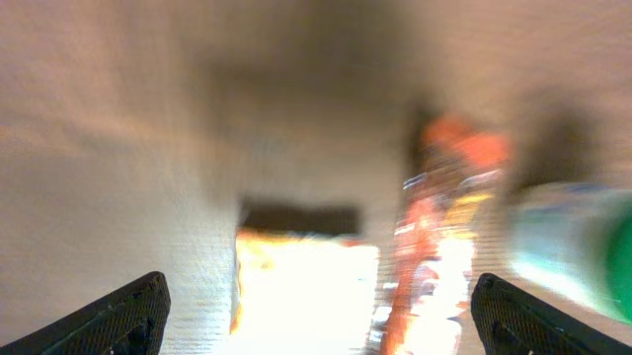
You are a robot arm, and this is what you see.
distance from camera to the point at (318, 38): 0.189 metres
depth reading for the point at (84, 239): 0.175 metres
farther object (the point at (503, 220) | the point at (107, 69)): The point at (503, 220)
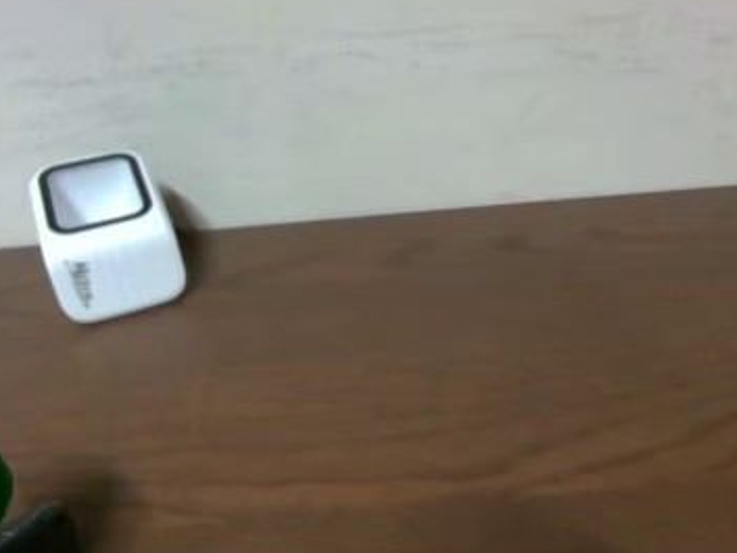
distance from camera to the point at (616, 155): 0.586 metres
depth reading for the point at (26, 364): 0.458 metres
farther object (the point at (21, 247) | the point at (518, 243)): The point at (21, 247)
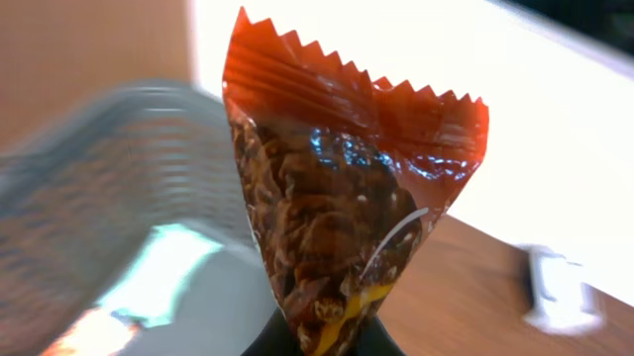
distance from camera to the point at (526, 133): 0.494 metres
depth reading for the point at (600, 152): 0.467 metres
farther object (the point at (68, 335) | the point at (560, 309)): The point at (560, 309)
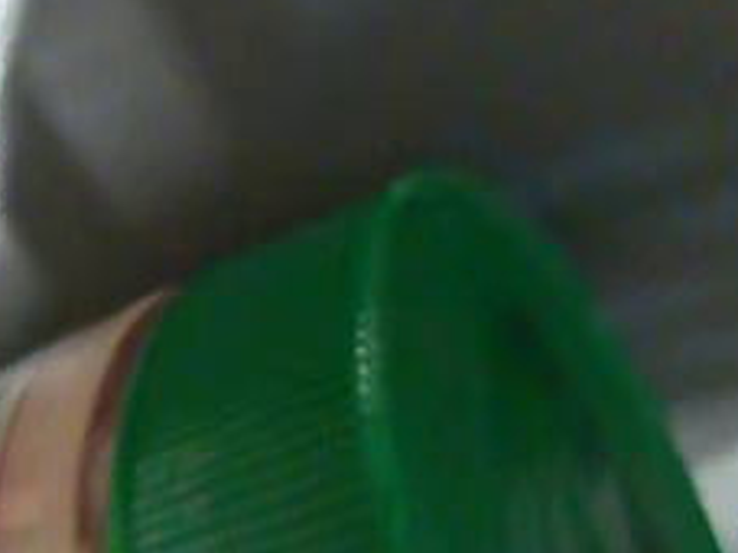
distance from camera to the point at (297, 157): 0.109 metres
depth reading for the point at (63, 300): 0.120 metres
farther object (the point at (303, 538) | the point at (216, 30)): The point at (216, 30)
